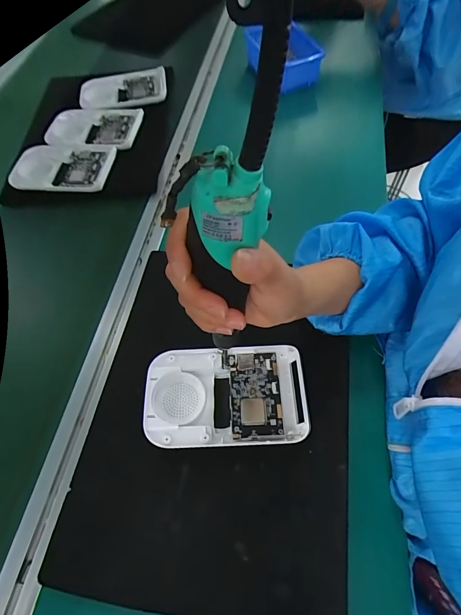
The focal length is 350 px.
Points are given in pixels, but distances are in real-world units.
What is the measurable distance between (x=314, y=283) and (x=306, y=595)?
246 millimetres

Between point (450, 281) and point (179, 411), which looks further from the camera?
point (179, 411)

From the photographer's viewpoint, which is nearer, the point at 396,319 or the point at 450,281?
the point at 450,281

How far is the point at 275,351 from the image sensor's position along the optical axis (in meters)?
0.36

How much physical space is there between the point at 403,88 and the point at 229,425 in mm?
765

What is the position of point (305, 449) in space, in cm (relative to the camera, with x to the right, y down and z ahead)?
(7.0, 13.2, 32.3)

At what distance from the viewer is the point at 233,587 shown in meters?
0.28

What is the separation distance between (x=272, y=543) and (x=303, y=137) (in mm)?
674

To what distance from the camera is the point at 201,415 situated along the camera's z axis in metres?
0.34

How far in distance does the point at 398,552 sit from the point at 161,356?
0.938 ft

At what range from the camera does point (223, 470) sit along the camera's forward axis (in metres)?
0.32

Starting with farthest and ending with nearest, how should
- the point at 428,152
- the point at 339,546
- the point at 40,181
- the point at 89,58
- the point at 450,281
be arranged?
1. the point at 428,152
2. the point at 89,58
3. the point at 40,181
4. the point at 339,546
5. the point at 450,281

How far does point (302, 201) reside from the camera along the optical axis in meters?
0.86

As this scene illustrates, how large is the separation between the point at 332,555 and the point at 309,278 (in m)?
0.23

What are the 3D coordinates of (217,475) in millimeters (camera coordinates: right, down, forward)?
(-12, 152, 315)

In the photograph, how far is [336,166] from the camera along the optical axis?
80.9cm

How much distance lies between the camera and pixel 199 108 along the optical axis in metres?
0.61

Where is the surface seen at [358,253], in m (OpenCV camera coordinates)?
(0.117, -0.049, 0.319)

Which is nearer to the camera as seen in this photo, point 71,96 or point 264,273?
point 264,273

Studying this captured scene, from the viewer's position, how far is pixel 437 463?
0.20m

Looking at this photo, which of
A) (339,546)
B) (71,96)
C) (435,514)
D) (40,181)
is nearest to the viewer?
(435,514)

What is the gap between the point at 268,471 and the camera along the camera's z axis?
12.44 inches

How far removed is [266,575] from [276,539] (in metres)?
0.03
